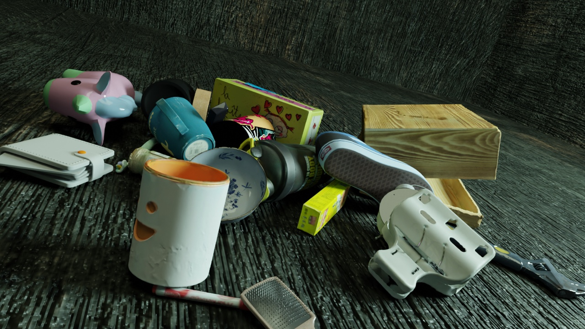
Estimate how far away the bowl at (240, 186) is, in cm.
56.3
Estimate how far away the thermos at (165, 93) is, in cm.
84.8
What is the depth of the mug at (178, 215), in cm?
41.6
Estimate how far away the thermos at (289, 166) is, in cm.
68.5
